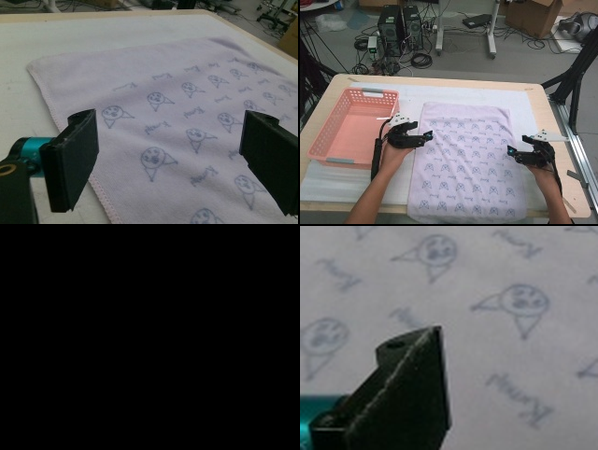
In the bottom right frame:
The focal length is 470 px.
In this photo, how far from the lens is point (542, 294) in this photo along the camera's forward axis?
0.626ft

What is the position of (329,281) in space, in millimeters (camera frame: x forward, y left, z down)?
(228, 50, -25)

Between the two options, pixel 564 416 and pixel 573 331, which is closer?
pixel 564 416

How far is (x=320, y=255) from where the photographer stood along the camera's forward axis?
243mm

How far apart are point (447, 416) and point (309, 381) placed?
0.309ft

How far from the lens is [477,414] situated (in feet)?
0.535

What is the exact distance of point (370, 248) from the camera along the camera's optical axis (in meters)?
0.238

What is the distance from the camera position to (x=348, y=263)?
233mm

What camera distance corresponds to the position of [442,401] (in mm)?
108

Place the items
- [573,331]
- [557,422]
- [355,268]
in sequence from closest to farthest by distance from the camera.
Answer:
[557,422], [573,331], [355,268]

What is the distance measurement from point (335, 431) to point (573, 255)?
155mm

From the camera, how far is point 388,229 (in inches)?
9.61

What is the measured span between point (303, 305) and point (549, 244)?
108 mm

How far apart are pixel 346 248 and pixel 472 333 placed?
0.088m

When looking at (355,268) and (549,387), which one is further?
(355,268)

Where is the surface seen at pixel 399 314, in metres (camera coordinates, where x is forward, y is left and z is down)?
(0.204, 0.019, -0.010)

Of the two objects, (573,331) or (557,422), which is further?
(573,331)

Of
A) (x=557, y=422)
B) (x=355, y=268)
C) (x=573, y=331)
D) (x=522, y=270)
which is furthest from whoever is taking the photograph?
(x=355, y=268)

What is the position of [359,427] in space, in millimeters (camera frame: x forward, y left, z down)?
(74, 12, 13)

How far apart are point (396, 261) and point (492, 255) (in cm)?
4.4

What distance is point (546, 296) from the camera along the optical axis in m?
0.189

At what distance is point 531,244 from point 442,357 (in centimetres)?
12.0

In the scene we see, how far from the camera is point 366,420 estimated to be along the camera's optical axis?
76 millimetres
